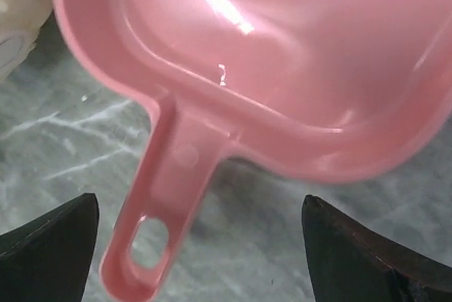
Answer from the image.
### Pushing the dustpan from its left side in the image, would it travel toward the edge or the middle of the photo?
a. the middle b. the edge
b. the edge

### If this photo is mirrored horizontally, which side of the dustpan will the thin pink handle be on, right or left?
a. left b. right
b. right

